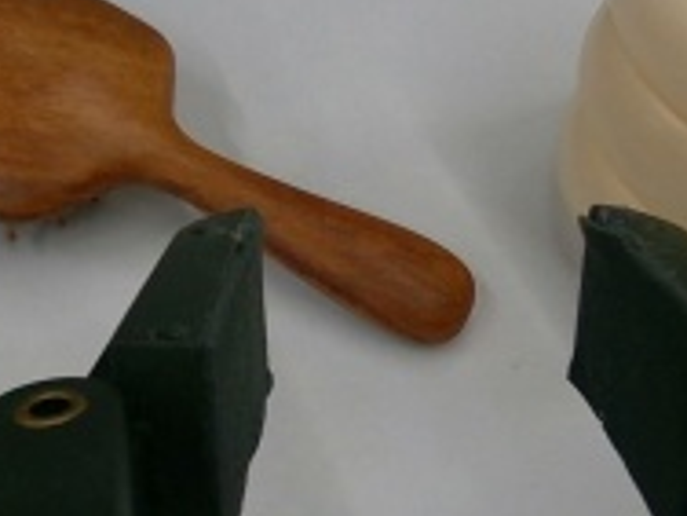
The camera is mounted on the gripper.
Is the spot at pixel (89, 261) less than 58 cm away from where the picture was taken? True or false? true
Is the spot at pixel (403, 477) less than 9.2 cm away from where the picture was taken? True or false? false
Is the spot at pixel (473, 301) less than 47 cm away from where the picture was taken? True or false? true
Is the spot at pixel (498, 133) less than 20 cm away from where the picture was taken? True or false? false
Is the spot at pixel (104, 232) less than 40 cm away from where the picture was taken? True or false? true
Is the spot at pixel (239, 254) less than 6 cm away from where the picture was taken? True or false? false
